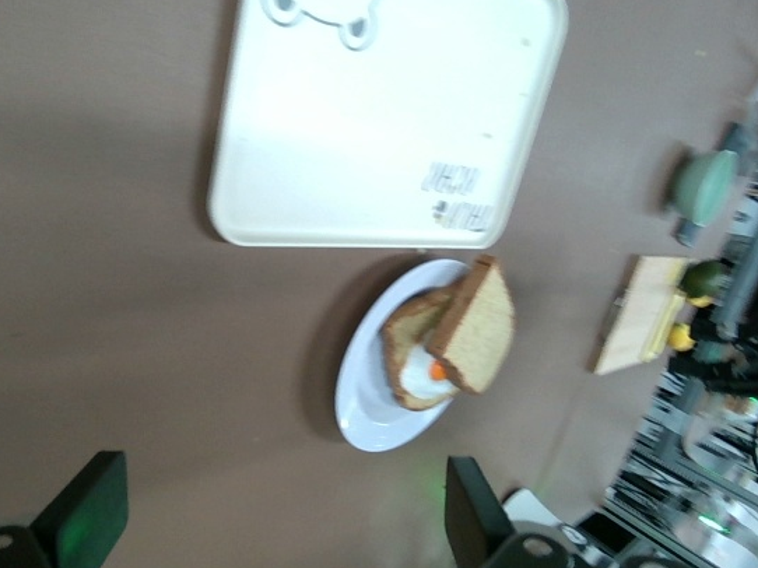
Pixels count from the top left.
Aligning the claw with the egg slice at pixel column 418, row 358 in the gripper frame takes 10.9 cm right and 5.2 cm down.
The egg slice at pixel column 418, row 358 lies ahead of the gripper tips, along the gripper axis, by 38.9 cm.
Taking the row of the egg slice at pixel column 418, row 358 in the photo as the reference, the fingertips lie below it.
